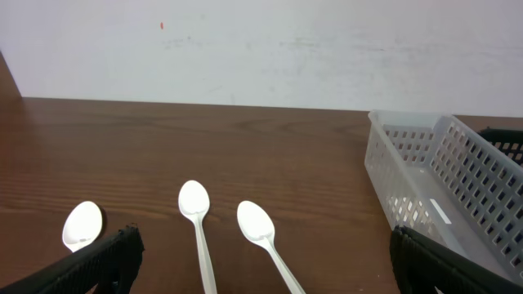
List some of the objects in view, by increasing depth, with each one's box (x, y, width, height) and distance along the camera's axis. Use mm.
white plastic spoon: [62, 201, 41, 51]; 301 mm
white plastic spoon: [237, 201, 68, 93]; 311 mm
white plastic spoon: [178, 180, 39, 114]; 341 mm
white plastic basket: [364, 111, 159, 173]; 396 mm

